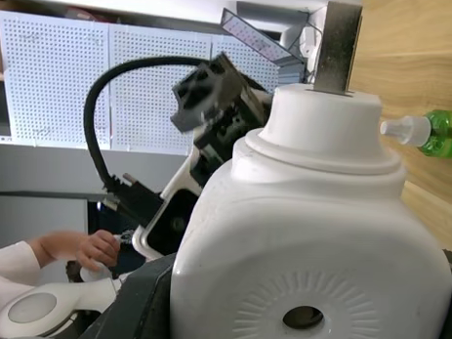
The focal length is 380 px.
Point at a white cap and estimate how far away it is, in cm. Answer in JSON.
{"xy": [412, 131], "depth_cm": 34.7}
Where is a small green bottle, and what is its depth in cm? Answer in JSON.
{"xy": [440, 134], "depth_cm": 35.0}
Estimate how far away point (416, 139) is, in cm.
35.1
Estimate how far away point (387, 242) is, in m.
0.069
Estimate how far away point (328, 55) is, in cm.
7.5
